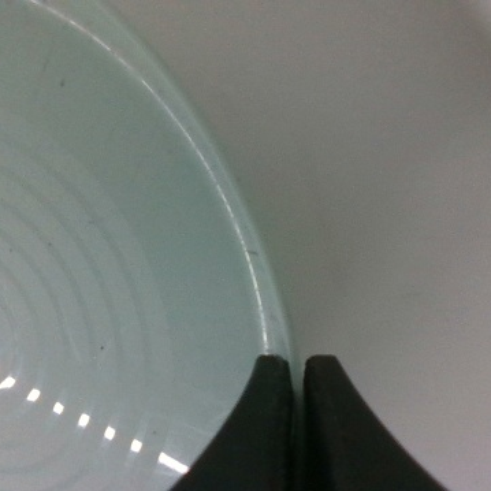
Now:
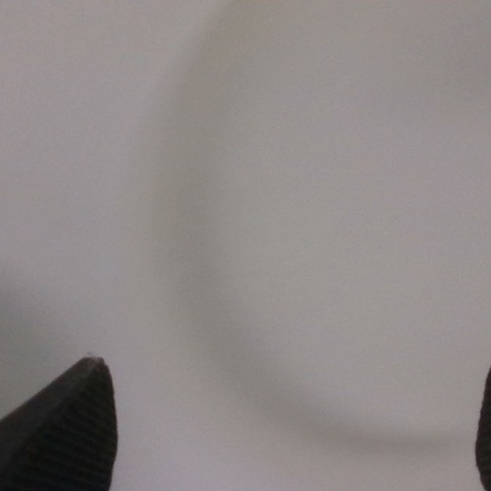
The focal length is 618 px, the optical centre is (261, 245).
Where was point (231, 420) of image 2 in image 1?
out of view
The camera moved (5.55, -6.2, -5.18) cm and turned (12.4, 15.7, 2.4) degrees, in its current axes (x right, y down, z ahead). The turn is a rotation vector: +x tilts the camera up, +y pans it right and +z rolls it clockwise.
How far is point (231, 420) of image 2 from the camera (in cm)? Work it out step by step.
Match in image 1: out of view, so can't triangulate
Estimated depth ≈ 20.7 cm
